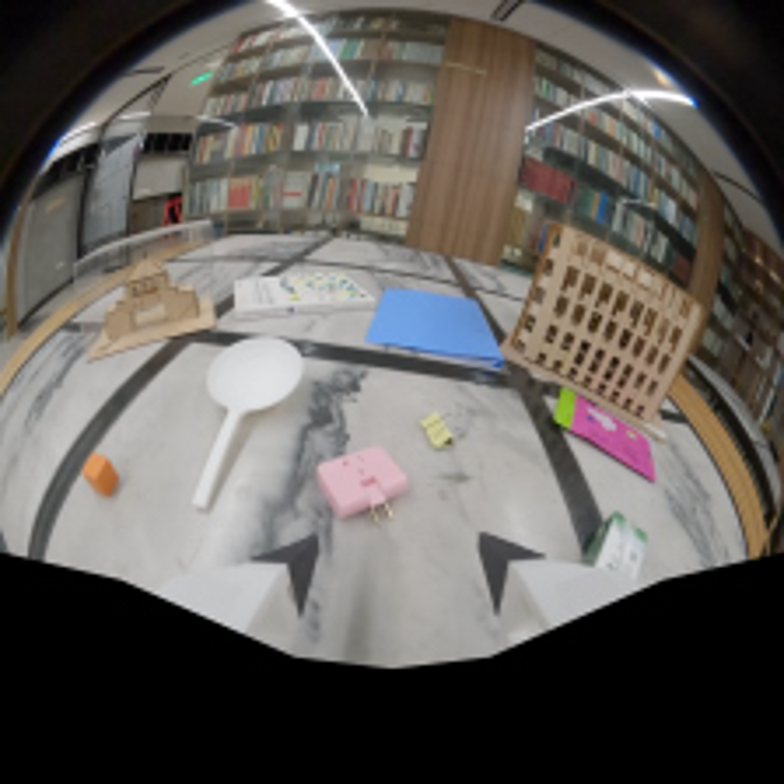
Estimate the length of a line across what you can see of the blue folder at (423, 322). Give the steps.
Physical span ≈ 23.5 cm
Endpoints: (377, 314), (494, 336)
Span in pixels = √((494 - 377)² + (336 - 314)²) = 119 px
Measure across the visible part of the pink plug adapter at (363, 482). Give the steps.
Physical span ≈ 5.7 cm
Endpoints: (355, 456), (376, 520)
Span in pixels = √((376 - 355)² + (520 - 456)²) = 67 px
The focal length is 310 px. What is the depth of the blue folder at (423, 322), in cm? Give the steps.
Depth = focal length · physical span / span in pixels = 310 · 23.5 / 119 = 61.2 cm
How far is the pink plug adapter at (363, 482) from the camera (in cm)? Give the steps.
Depth = focal length · physical span / span in pixels = 310 · 5.7 / 67 = 26.4 cm
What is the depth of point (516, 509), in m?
0.26
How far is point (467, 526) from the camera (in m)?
0.24
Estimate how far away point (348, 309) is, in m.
0.59
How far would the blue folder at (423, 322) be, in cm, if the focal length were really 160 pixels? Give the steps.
Depth = focal length · physical span / span in pixels = 160 · 23.5 / 119 = 31.6 cm
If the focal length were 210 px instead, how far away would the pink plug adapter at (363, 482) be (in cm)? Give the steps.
Depth = focal length · physical span / span in pixels = 210 · 5.7 / 67 = 17.9 cm
